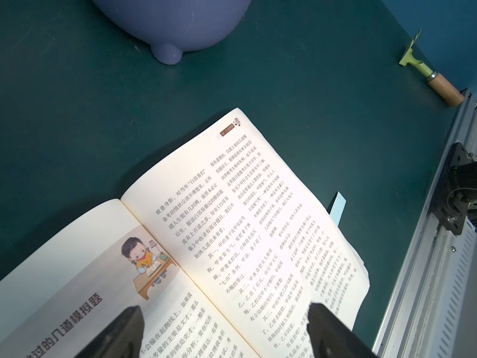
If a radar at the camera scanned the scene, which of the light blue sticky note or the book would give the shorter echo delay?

the book

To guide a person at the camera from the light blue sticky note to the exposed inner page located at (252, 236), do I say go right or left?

left

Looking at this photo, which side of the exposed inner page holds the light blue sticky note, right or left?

right

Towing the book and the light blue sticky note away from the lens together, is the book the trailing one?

yes

